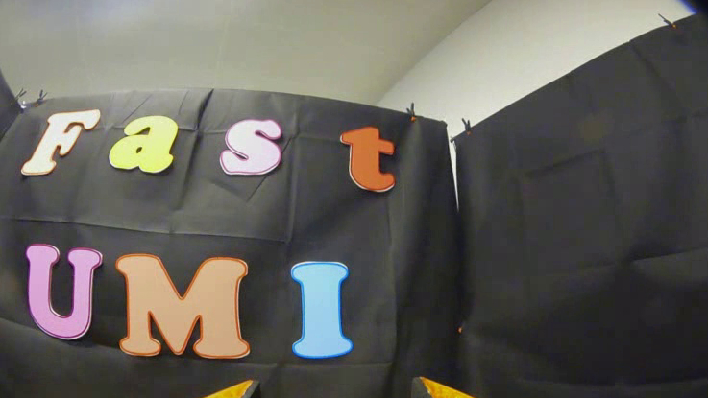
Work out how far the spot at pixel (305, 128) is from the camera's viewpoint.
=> The camera is 106 centimetres from the spot at pixel (305, 128).
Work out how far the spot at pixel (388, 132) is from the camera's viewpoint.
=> The camera is 123 centimetres from the spot at pixel (388, 132).
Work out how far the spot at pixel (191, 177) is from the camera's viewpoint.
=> The camera is 84 centimetres from the spot at pixel (191, 177).
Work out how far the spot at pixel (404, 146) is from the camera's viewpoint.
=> The camera is 122 centimetres from the spot at pixel (404, 146).
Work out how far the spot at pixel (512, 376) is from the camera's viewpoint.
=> The camera is 72 centimetres from the spot at pixel (512, 376).
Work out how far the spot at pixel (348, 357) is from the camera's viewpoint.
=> The camera is 76 centimetres from the spot at pixel (348, 357).
